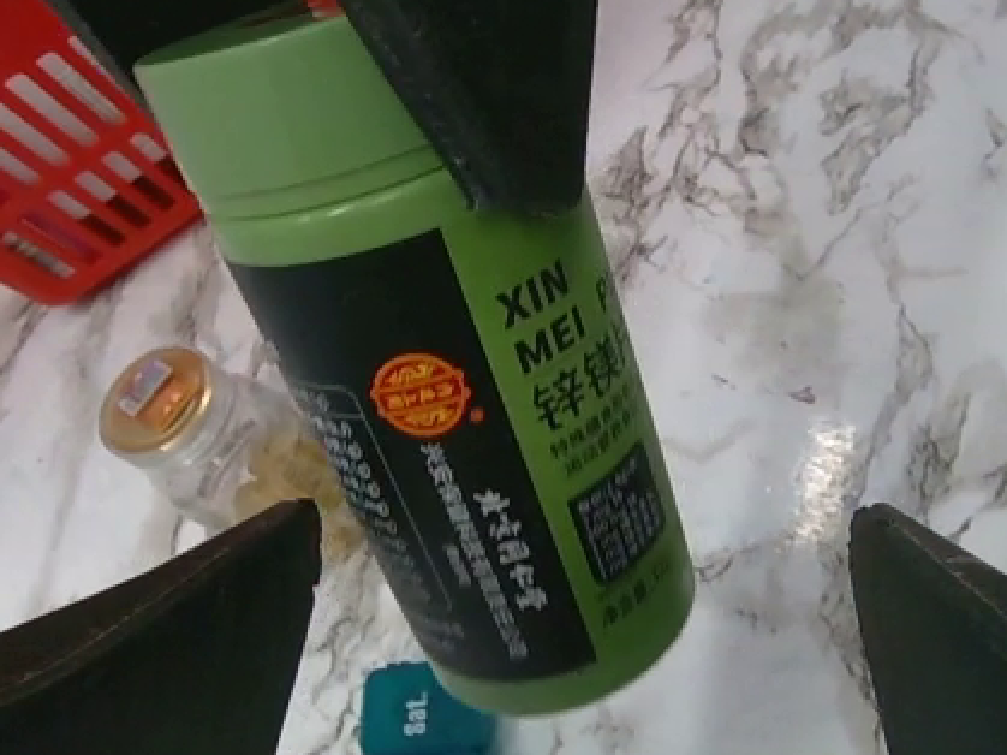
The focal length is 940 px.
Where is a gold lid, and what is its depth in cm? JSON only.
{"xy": [159, 400], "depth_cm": 28.1}
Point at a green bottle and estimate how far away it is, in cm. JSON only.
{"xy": [453, 342], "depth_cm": 11.3}
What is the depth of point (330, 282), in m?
0.108
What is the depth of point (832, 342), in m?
0.337
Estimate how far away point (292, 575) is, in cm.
13.8
